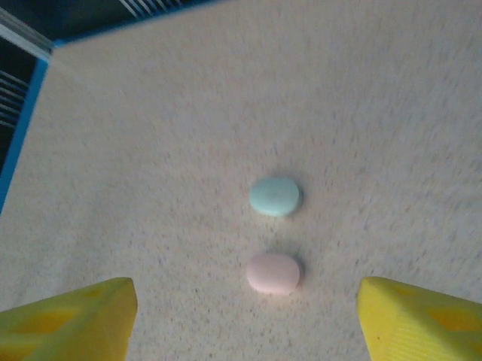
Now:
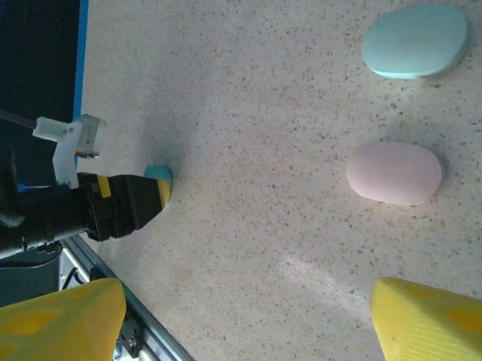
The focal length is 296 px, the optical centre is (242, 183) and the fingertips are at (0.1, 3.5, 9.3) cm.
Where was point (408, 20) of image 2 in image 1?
[272, 183]
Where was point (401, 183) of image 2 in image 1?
[279, 279]
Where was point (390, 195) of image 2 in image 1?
[275, 288]
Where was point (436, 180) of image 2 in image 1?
[297, 275]
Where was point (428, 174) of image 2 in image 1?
[293, 272]
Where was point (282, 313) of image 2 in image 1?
out of view
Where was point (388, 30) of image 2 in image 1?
[262, 187]
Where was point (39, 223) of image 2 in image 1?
out of view
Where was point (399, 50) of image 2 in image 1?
[269, 198]
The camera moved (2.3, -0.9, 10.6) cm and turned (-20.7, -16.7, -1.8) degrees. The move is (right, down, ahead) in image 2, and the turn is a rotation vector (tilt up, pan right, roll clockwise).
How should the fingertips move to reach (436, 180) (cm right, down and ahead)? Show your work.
Match in image 1: (297, 275)
Lens distortion: small
With the camera's turn undone = (297, 275) rotated by (20.7, 16.7, 1.8) degrees = (388, 171)
Shift in x = 388 - 436 = -48 px
Pixels from centre = 388 - 242 = 146 px
Depth = (focal length · move right - pixels from centre · move ahead) / shift = (296 · 2.3 - 146 · 10.6) / (-48) = (680.8 - 1547.6) / (-48) = -866.8 / (-48) = 18.1 cm
Right of the camera = (x - centre x) · depth / focal length = (436 - 242) · 18.1 / 296 = 11.9 cm
Down from the camera = (y - centre y) · depth / focal length = (180 - 183) · 18.1 / 296 = -0.2 cm
From the fingertips = (right, down, depth) - fingertips = (11.9, -0.2, 18.1) - (0.1, 3.5, 9.3) = (11.8, -3.7, 8.8) cm
Is that point where the fingertips would close? no
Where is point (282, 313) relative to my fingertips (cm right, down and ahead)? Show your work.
Match in image 1: out of view, so can't triangulate
Depth ≈ 28.4 cm
Right of the camera = (x - centre x) · depth / focal length = (282 - 242) · 28.4 / 296 = 3.8 cm
Down from the camera = (y - centre y) · depth / focal length = (313 - 183) · 28.4 / 296 = 12.5 cm
From the fingertips = (right, down, depth) - fingertips = (3.8, 12.5, 28.4) - (0.1, 3.5, 9.3) = (3.7, 9.0, 19.1) cm
Is that point where the fingertips would close? no
